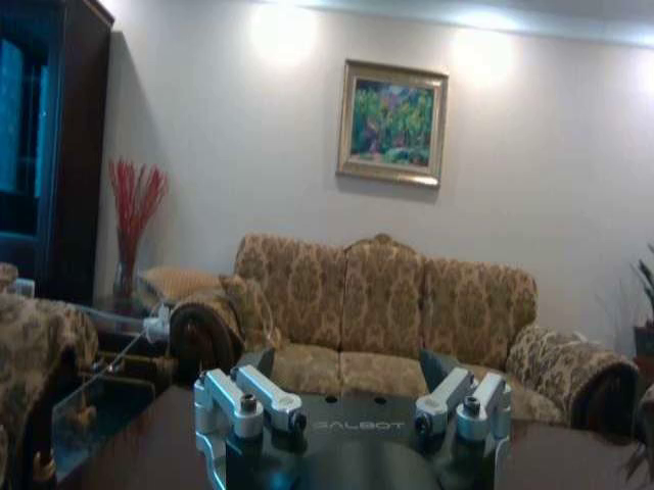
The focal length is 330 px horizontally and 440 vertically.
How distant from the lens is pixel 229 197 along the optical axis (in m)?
2.500

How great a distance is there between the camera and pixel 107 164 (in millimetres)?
2498

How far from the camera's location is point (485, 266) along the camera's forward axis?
7.241ft

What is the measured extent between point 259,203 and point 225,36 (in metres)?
0.999

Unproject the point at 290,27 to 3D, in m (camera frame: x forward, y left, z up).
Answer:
(2.523, 0.312, 1.254)

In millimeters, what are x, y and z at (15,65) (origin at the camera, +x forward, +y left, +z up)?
(2178, 2077, 888)

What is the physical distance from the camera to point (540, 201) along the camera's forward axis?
2.473 metres

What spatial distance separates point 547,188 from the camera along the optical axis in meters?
2.473

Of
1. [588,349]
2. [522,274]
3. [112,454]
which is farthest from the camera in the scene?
[522,274]

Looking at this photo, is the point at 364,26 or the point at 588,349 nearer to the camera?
the point at 588,349

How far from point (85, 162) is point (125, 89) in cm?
52.4

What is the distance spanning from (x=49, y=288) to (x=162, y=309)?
3.085 feet

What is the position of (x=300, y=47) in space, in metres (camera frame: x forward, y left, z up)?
(2.520, 0.234, 1.136)

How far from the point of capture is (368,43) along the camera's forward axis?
2.514 meters

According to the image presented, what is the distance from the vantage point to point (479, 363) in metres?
2.057

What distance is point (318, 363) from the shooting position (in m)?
1.747

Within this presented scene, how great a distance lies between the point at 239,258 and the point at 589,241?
255.1 centimetres

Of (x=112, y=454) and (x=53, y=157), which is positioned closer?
(x=112, y=454)

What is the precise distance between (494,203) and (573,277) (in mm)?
723

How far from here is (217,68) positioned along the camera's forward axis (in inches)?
99.33

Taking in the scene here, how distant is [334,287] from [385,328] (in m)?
0.381

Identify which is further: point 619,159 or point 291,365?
point 619,159

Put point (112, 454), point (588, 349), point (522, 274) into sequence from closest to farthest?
point (112, 454) < point (588, 349) < point (522, 274)
